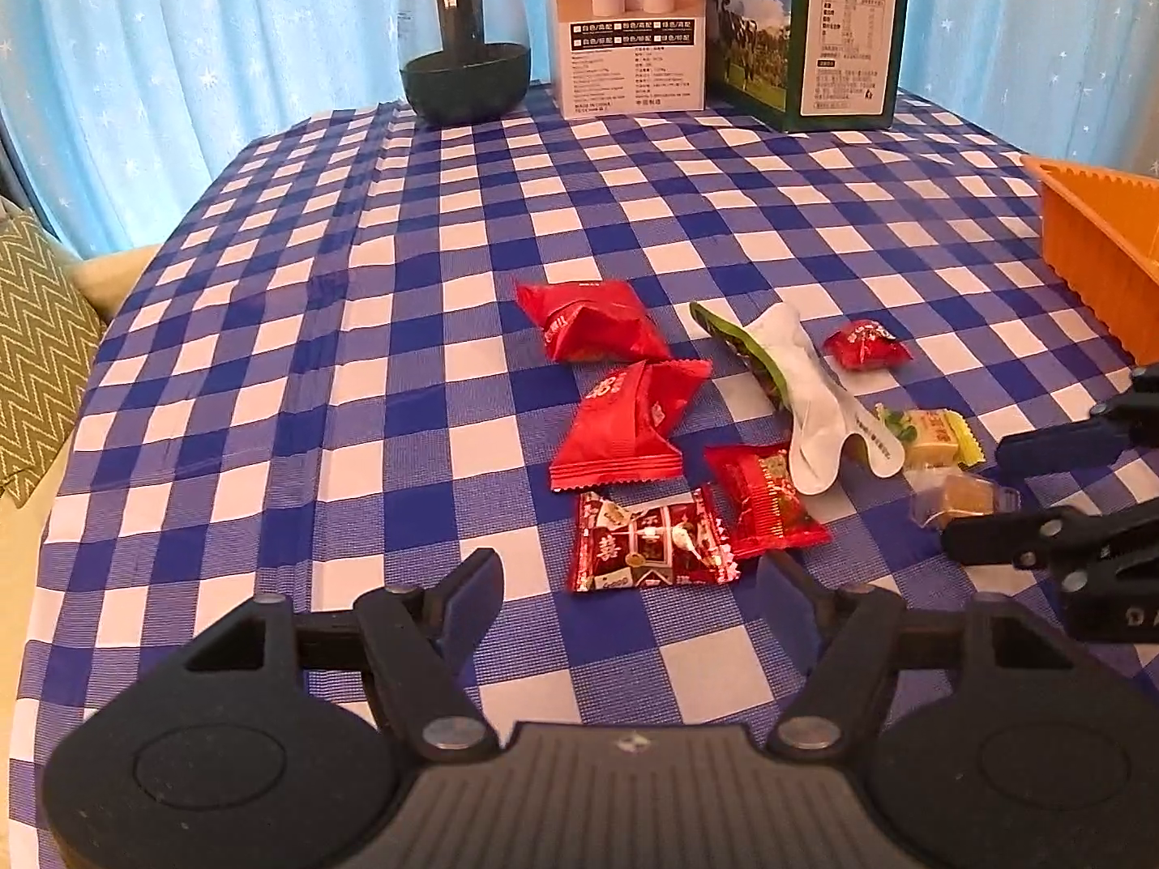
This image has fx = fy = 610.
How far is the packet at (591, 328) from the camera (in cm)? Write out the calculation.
True size ≈ 3.4 cm
Edge pixels: (590, 281), (593, 360)
Apparent size = √((593 - 590)² + (360 - 281)²) = 79 px
Distance from the camera = focal length × true size / apparent size = 610 × 3.4 / 79 = 26.3 cm
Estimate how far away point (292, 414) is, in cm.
24.9
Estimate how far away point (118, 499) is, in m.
0.21
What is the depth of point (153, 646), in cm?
16.4
